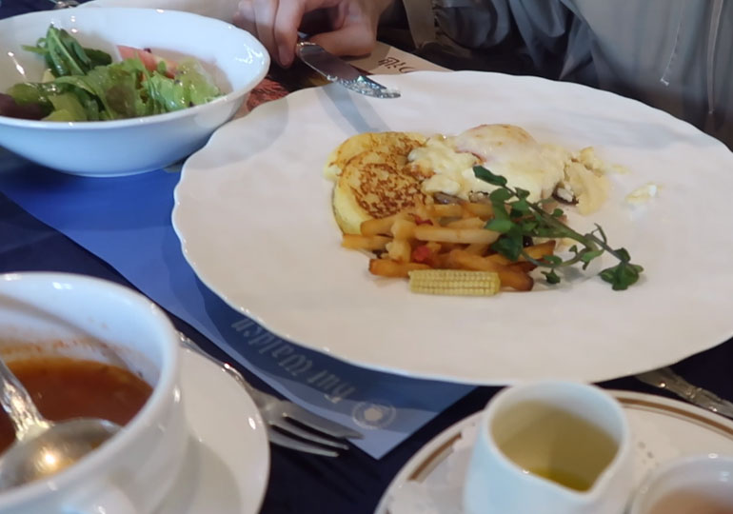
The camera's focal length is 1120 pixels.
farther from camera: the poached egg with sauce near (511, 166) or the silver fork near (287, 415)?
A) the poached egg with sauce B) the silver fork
A
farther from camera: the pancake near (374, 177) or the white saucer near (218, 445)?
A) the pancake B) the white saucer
A
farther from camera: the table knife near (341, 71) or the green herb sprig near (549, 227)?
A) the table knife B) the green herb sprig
A
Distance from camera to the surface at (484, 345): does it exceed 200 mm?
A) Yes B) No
A
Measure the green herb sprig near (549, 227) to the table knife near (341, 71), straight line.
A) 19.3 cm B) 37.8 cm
A
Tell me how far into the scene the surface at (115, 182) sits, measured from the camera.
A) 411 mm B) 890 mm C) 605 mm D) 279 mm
C
